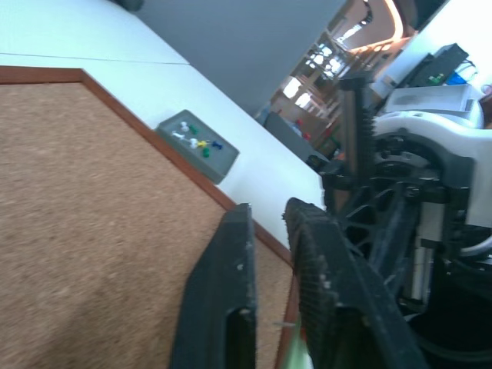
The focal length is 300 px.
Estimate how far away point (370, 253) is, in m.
0.100
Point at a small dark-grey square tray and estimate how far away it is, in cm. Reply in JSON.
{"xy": [223, 160], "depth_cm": 35.9}
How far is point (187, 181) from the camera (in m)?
0.268
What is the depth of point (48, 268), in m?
0.138
